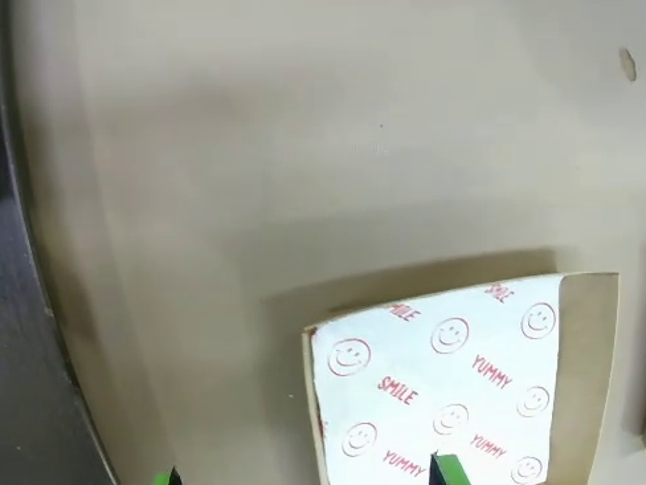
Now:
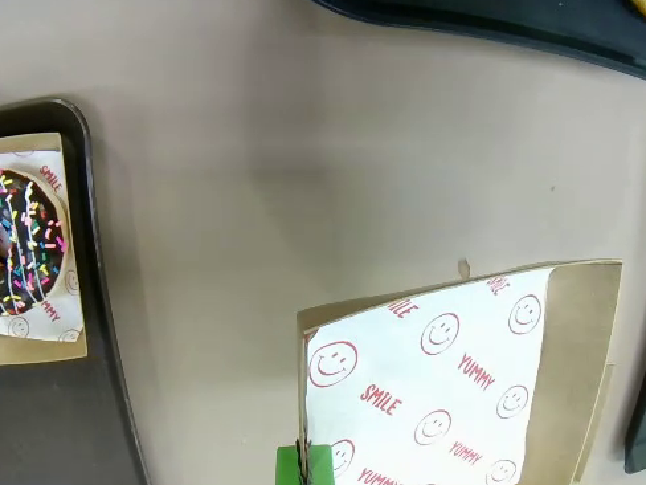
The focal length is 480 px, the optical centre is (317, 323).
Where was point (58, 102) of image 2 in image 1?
out of view
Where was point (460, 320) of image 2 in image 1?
moved
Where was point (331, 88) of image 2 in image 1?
out of view
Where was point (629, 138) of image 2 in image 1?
out of view
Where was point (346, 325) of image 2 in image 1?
moved
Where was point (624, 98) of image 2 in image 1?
out of view
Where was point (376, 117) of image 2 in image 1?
out of view
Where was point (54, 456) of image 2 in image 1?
out of view
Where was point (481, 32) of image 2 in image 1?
out of view
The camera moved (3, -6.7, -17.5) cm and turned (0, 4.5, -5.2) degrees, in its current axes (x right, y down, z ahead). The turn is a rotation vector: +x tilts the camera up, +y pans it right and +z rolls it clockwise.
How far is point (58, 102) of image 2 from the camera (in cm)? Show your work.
Match in image 1: out of view, so can't triangulate
Depth ≈ 23.9 cm
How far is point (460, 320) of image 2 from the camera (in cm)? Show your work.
Match in image 1: it moved, so can't triangulate
Depth ≈ 17.2 cm
